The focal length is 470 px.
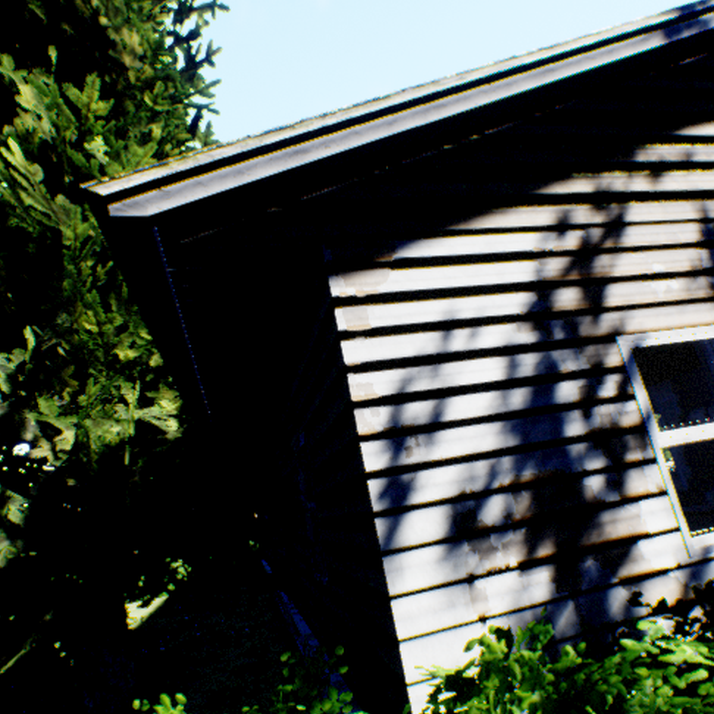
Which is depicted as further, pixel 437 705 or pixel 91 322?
pixel 91 322

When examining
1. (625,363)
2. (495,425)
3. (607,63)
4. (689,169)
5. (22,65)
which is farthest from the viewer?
(22,65)

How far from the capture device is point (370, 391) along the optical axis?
9.89ft

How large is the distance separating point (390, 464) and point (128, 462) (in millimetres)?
3945

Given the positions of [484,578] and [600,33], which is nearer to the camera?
[484,578]

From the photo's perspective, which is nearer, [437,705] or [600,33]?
[437,705]

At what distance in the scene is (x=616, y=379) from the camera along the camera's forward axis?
11.4ft

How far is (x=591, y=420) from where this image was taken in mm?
3321

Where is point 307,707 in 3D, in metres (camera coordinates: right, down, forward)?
(-0.72, 5.18, 6.51)

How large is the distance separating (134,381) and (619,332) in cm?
716

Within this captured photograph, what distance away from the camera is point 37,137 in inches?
331

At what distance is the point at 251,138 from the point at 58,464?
589 cm

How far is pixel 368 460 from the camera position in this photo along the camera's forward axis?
9.37ft

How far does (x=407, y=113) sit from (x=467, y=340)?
1510 mm

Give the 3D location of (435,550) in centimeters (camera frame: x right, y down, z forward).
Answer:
(47, 117, 276)

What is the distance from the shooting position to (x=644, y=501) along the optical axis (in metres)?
3.20

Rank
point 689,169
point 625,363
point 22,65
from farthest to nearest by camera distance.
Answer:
point 22,65, point 689,169, point 625,363

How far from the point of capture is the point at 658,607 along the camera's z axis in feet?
7.40

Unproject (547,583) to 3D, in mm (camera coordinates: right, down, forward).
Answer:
(1177, 1412, 2848)

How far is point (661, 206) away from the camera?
13.8ft

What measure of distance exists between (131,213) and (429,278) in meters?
1.94

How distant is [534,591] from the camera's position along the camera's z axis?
2.81 meters

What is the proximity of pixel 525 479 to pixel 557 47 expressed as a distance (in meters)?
3.04
